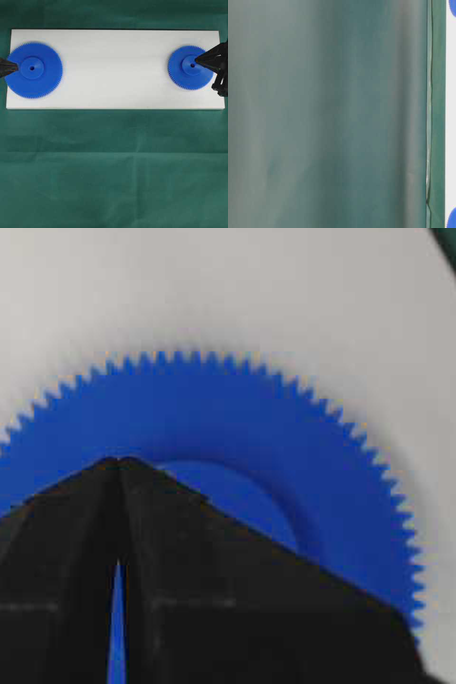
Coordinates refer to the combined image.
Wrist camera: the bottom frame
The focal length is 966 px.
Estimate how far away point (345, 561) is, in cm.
26.7
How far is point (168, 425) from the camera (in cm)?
27.5
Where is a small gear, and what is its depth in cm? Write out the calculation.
Pixel: (278, 439)
Edge pixels: (16, 427), (400, 507)
Span in the image = √((400 − 16)² + (507 − 427)²) = 392 px
Physical span ≈ 11.0 cm
Distance = focal length × physical span ÷ span in the image = 966 × 11.0 ÷ 392 = 27.1 cm
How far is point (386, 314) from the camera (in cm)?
29.7
